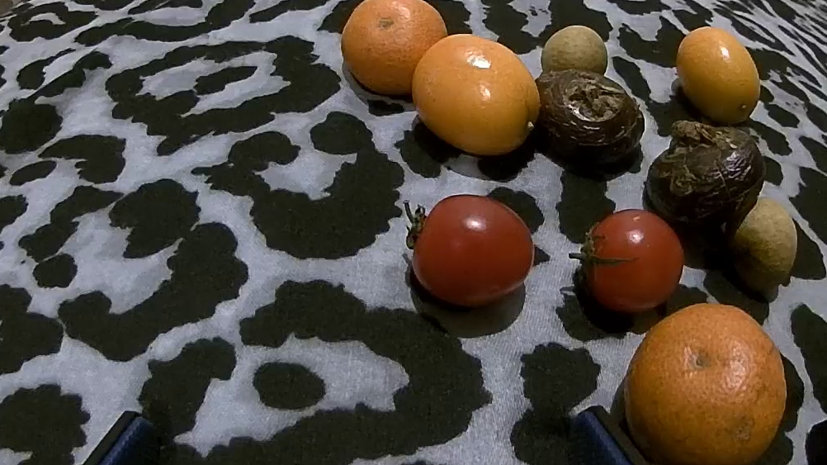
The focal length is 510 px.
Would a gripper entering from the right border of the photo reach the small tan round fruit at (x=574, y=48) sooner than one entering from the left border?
yes

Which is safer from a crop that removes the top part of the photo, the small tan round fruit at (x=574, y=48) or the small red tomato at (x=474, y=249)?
the small red tomato

